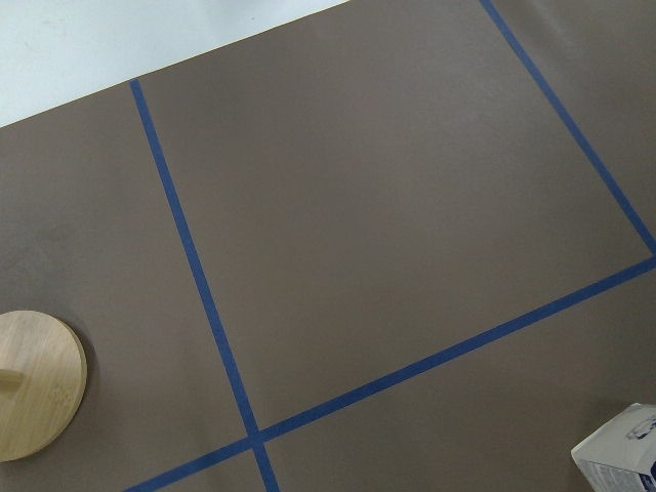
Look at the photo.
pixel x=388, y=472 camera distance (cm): 39
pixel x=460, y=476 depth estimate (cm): 39
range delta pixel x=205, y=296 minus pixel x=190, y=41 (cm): -17
